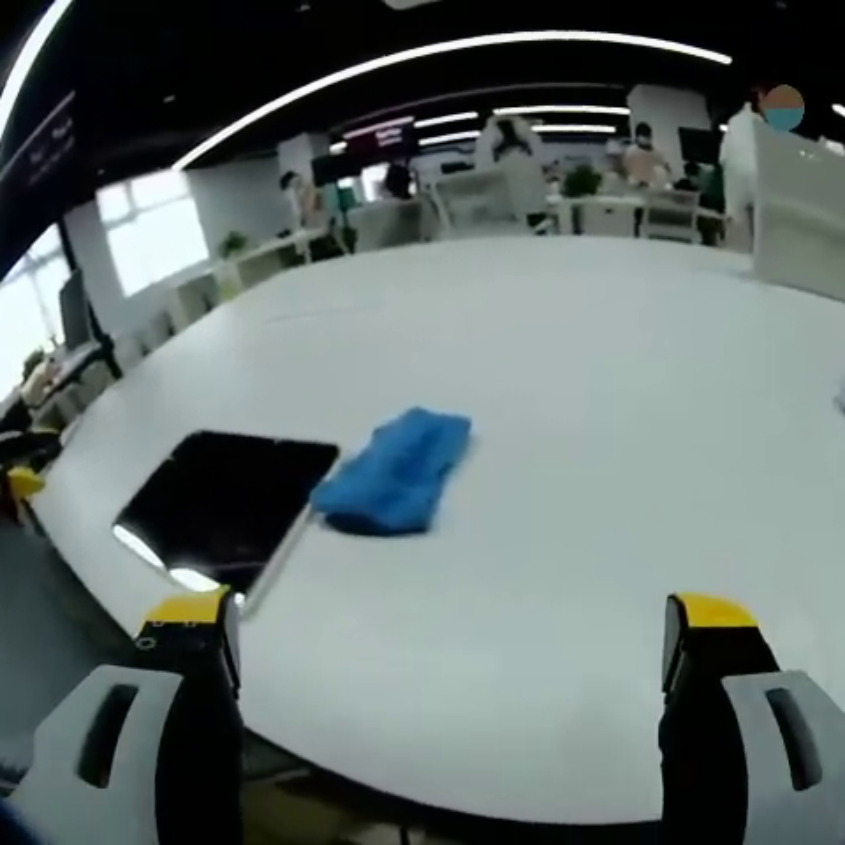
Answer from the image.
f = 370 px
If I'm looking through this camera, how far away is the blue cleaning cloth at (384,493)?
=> 226 millimeters
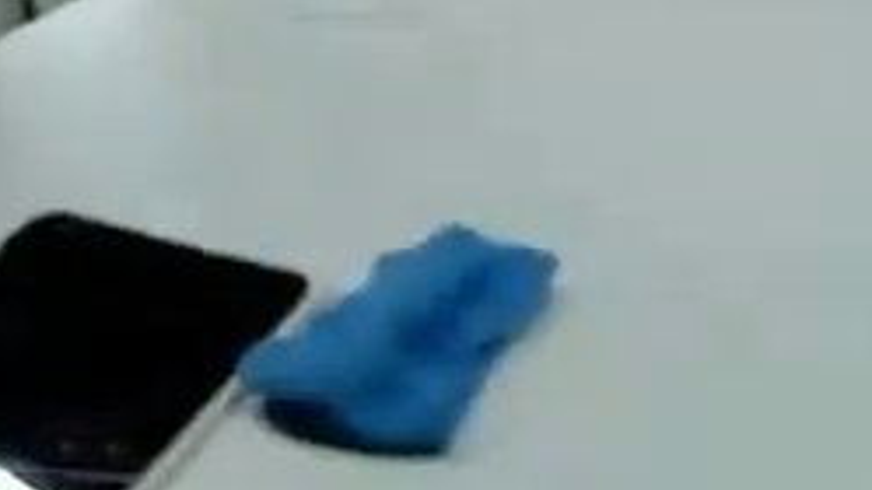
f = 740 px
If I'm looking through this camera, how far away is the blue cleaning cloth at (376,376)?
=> 245 millimeters
